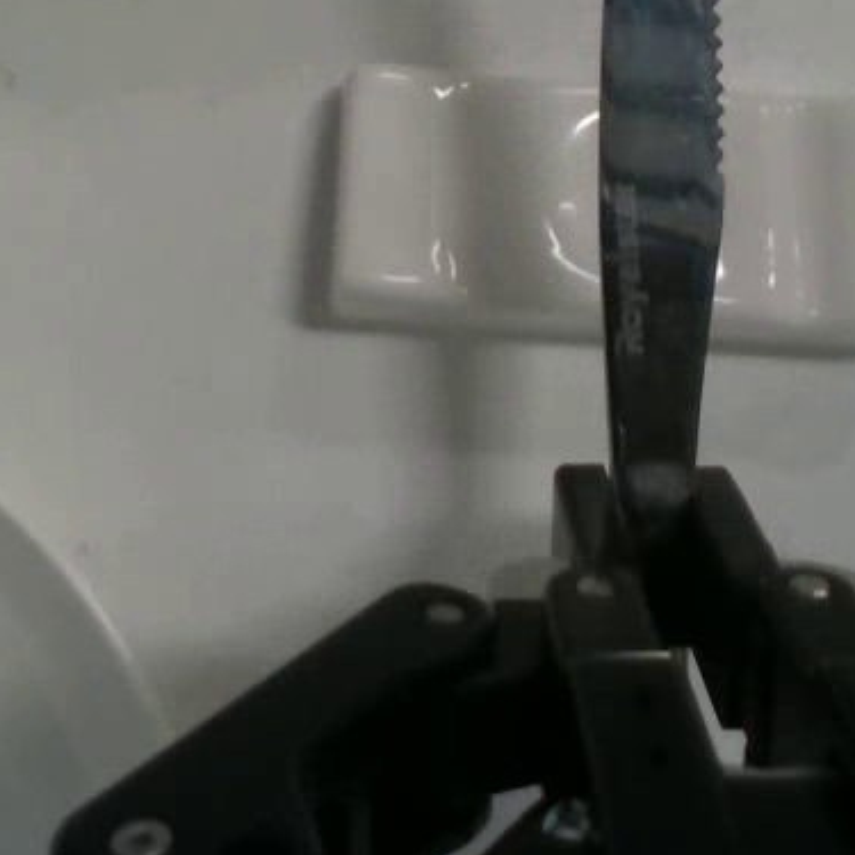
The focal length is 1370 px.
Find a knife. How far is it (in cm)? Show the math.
Pixel: (660, 206)
Edge pixels: (600, 153), (719, 153)
Size in the image = 719 - 600 = 119 px
True size ~ 1.4 cm
Depth = focal length * true size / size in the image = 1370 * 1.4 / 119 = 16.1 cm
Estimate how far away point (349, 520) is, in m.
0.245
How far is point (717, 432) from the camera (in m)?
0.253
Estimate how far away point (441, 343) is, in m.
0.250
